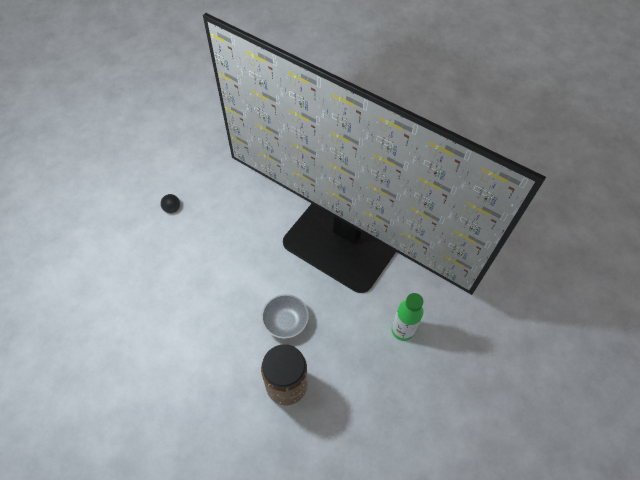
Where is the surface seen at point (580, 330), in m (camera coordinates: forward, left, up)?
(1.050, -0.520, -0.181)

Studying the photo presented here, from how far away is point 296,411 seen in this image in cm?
96.3

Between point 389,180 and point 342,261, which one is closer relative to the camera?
point 389,180

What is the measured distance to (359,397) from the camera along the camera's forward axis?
977mm

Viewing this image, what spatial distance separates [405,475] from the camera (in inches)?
35.86

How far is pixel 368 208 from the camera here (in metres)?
0.974

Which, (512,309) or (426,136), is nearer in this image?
(426,136)

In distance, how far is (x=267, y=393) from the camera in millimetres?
969

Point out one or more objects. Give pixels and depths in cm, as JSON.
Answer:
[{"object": "ball", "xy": [170, 203], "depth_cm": 114.5}, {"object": "bowl", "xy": [284, 316], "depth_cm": 105.2}]

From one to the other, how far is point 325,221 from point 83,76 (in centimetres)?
78.5

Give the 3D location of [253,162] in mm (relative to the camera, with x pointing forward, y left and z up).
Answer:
(1102, 139, 163)

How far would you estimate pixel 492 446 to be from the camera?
36.88 inches

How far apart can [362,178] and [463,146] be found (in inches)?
9.11

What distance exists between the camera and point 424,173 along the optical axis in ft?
2.648

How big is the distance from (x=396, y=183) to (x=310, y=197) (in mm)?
250

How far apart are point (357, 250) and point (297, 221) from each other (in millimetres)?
149

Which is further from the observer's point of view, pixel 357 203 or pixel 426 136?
pixel 357 203

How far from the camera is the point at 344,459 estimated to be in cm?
92.3
